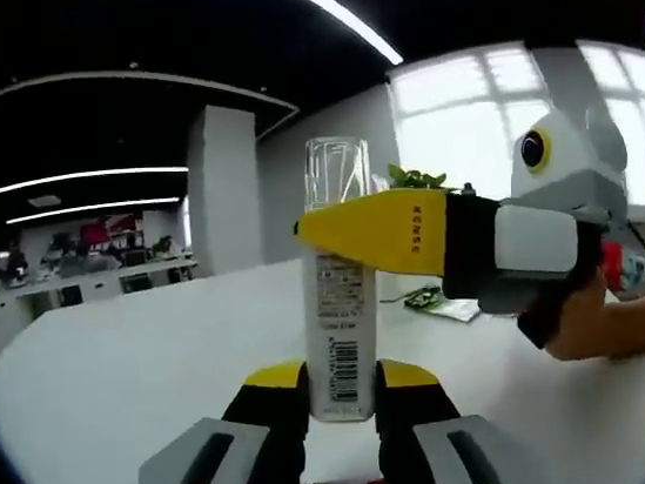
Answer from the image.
Q: What's nearer the camera in this picture, the tall white bottle at (340, 340) or the green plant at (417, 175)?
A: The tall white bottle is nearer the lens.
Q: what is distance between the tall white bottle at (340, 340) and the green plant at (417, 175)
A rough figure will do.
A: That's roughly 1.0 metres.
Q: Could you estimate how far the spot at (193, 174) is from the camera? A rough figure will do.
A: The camera is 2.7 metres from the spot at (193, 174).
Q: Relative to the camera, is the spot at (344, 118) nearer than the spot at (483, 270)? True or false?
A: False
